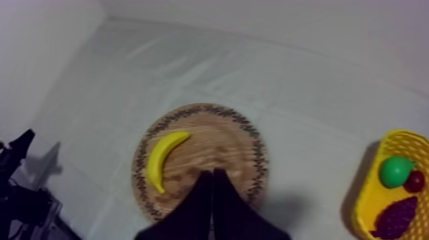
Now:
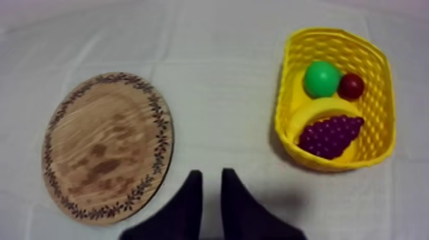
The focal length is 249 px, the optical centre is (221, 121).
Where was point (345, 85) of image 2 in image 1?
[411, 181]
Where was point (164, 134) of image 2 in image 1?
[260, 179]
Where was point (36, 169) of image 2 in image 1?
[123, 167]
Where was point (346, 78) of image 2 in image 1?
[413, 175]
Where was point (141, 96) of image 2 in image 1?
[246, 137]
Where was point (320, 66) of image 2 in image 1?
[397, 161]
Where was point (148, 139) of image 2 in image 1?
[244, 178]
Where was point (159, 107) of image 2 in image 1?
[261, 154]
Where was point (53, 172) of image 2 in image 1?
[143, 177]
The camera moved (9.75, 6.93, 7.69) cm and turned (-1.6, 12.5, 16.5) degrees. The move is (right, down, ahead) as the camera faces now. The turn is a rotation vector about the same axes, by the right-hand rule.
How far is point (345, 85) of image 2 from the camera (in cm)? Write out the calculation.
Match in image 1: (411, 181)
Lens distortion: too large to triangulate
Estimated depth ≈ 39.0 cm
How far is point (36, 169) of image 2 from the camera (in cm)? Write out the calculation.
Match in image 1: (123, 167)
Lens distortion: too large to triangulate
Estimated depth ≈ 42.9 cm
